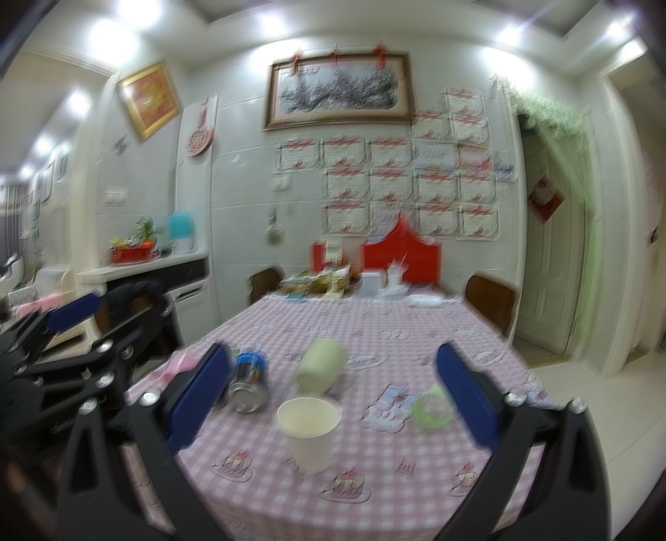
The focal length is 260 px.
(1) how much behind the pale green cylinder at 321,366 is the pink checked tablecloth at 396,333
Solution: The gap is 27 centimetres.
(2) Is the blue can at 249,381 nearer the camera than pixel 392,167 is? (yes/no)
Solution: Yes
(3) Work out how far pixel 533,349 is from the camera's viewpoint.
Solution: The camera is 172 centimetres from pixel 533,349.
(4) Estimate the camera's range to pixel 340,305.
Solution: I'd estimate 95 centimetres.
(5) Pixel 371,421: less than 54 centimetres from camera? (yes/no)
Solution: Yes
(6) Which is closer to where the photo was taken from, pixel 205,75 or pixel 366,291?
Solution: Pixel 366,291 is in front.
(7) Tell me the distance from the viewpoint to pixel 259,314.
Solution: Estimated at 85 centimetres.
